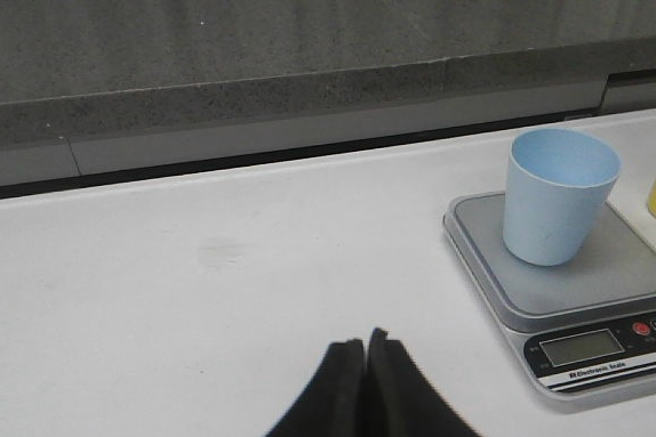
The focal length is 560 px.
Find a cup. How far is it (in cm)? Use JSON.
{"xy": [562, 170], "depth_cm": 42.8}
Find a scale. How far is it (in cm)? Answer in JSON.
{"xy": [600, 328], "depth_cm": 40.7}
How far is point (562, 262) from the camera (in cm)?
43.4
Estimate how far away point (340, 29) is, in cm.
62.8
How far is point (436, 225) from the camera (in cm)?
52.5
